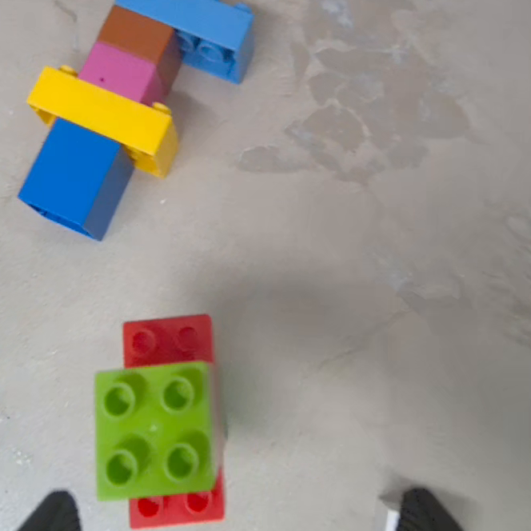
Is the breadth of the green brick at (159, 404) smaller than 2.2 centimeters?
No.
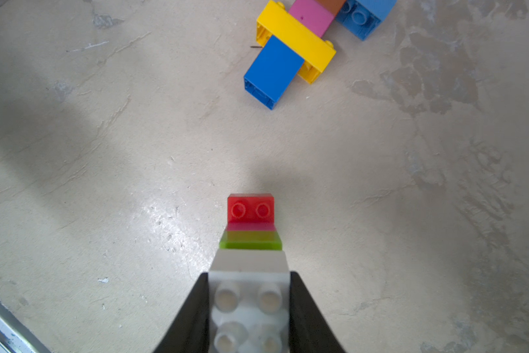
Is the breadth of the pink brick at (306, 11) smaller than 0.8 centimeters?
No.
